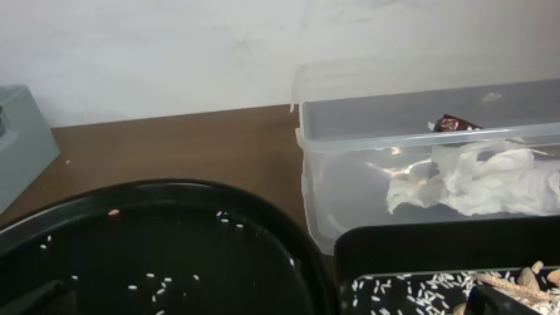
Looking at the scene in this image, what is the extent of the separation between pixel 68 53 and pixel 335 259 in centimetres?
51.4

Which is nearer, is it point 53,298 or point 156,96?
point 53,298

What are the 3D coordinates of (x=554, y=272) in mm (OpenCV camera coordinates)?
(194, 82, 292)

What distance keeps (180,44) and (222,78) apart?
0.255 ft

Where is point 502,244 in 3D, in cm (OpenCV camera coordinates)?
(16.1, 6.3, 29.8)

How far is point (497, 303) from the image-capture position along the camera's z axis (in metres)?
0.083

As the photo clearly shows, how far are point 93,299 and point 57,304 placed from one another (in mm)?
267

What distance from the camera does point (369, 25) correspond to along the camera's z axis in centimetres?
56.3

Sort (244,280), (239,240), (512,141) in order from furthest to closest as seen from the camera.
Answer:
1. (239,240)
2. (244,280)
3. (512,141)

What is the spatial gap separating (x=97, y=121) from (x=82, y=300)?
0.394m

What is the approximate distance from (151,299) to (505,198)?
0.963 ft

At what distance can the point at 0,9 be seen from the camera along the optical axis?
0.561m

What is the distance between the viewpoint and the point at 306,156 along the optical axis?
0.307 meters

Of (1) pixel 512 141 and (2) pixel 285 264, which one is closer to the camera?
(1) pixel 512 141

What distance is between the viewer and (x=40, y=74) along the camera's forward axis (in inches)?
23.96

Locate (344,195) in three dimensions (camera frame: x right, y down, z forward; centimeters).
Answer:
(4.9, 2.9, 31.2)

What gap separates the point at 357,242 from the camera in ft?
0.996

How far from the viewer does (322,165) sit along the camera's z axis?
29.4cm

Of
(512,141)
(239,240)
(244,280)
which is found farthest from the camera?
(239,240)

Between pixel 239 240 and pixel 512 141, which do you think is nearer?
pixel 512 141

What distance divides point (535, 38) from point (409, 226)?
430mm

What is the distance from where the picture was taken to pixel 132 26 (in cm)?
57.0

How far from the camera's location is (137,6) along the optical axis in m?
0.556
